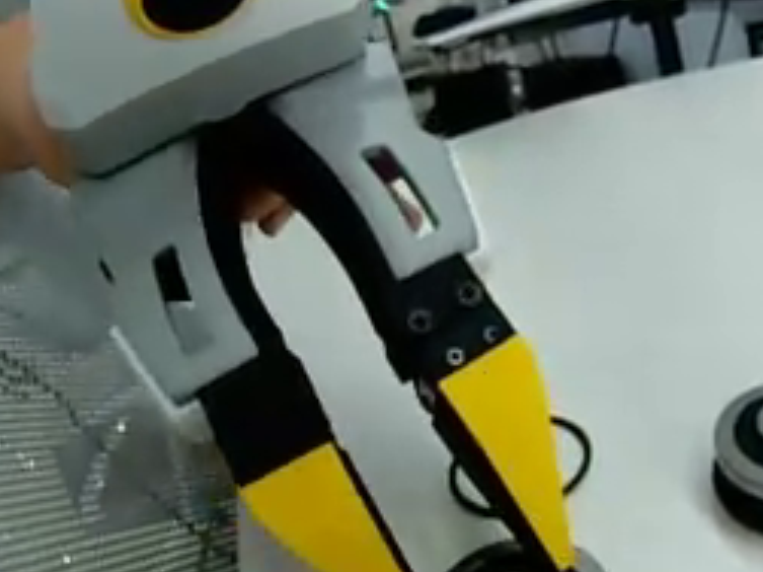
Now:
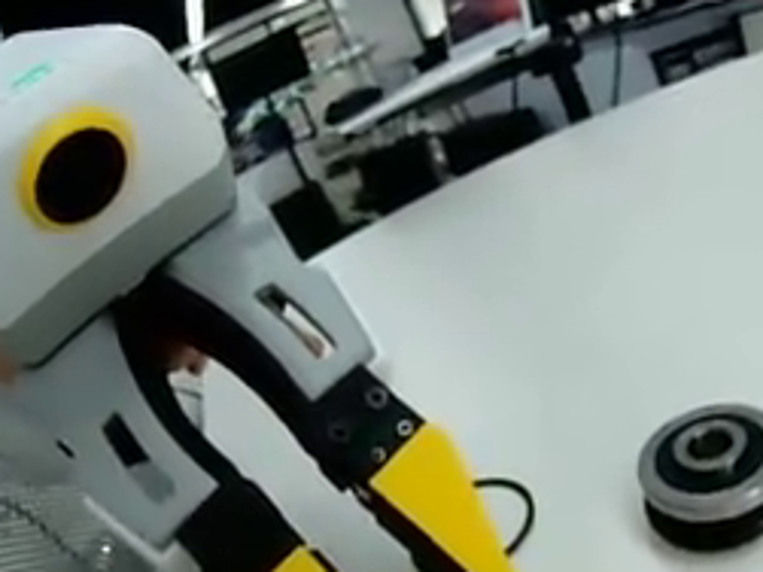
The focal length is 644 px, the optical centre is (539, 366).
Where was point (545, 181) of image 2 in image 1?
[646, 123]
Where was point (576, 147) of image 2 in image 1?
[680, 96]
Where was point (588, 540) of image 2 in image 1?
[644, 498]
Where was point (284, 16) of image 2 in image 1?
out of view
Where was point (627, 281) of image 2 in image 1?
[713, 238]
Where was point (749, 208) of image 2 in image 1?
out of view
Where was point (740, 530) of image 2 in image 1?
out of view
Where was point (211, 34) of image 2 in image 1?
out of view
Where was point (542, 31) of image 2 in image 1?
out of view
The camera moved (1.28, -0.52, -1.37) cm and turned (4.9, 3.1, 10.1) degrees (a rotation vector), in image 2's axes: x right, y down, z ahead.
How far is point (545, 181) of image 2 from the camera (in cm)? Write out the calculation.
Match in image 1: (646, 123)
Lens distortion: too large to triangulate
Depth by eye ≈ 52.9 cm
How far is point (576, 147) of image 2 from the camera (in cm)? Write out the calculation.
Match in image 1: (680, 96)
Lens distortion: too large to triangulate
Depth by eye ≈ 60.7 cm
